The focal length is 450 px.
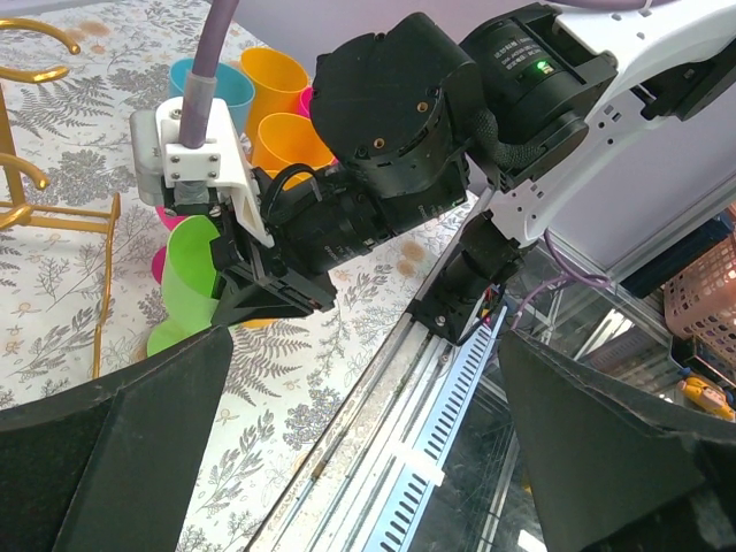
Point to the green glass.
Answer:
[190,270]

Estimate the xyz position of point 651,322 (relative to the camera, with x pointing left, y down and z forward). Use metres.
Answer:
(-0.529, 0.076, 0.832)

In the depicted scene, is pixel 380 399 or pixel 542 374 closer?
pixel 542 374

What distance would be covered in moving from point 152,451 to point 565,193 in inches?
19.18

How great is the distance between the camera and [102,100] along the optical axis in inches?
24.12

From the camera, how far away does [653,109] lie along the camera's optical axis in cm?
39.6

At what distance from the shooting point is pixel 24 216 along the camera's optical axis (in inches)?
16.29

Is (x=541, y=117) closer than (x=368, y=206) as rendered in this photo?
Yes

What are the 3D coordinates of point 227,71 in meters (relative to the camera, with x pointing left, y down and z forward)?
(0.159, -0.233, 0.491)

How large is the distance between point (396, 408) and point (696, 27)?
428mm

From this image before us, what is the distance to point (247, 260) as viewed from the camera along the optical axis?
24.5 cm

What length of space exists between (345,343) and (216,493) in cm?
21.4

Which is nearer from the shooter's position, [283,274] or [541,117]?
[541,117]

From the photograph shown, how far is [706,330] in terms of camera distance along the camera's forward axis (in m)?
0.784

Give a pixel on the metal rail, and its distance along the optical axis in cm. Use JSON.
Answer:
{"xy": [460, 380], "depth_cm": 57.7}

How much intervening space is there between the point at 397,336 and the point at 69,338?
0.358 m

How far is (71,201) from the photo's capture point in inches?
19.90

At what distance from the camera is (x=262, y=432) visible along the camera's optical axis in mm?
443

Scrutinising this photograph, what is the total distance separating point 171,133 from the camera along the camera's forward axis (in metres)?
0.195
